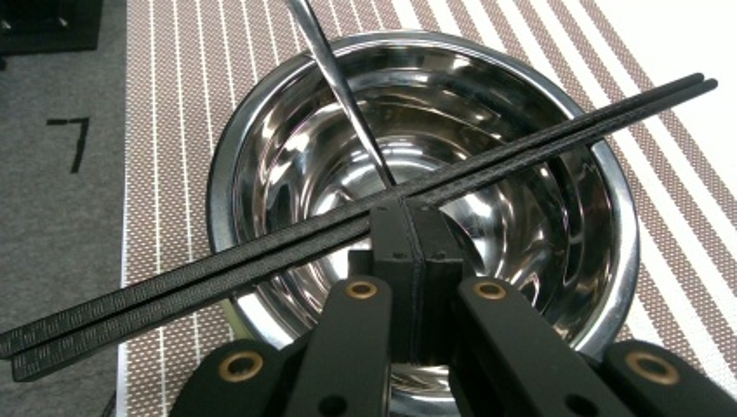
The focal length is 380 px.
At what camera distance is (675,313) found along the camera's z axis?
16.3cm

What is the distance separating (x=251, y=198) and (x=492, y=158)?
78 millimetres

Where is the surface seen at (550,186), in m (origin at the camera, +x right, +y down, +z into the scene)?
(0.071, -0.009, 0.146)

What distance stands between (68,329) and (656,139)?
0.259 m

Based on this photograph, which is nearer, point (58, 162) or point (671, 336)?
point (671, 336)

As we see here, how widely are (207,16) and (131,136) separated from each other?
0.087 meters

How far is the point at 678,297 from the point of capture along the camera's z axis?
0.166 metres

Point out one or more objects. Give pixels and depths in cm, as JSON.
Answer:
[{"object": "shiny steel bowl", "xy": [600, 287], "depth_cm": 11.4}, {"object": "thin metal utensil handle", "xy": [336, 79], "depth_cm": 14.0}]

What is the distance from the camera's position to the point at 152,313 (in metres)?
0.077

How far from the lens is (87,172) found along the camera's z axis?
895mm

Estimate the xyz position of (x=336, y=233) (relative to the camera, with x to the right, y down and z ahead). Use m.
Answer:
(-0.008, 0.006, 0.094)

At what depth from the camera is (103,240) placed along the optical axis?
828 millimetres

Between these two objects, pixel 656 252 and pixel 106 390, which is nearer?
pixel 656 252

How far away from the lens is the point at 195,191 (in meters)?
0.170

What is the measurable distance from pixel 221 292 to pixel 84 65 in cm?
127.7

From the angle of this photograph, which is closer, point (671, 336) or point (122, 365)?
point (122, 365)

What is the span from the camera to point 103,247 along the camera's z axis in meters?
0.822

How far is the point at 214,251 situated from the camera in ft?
0.313
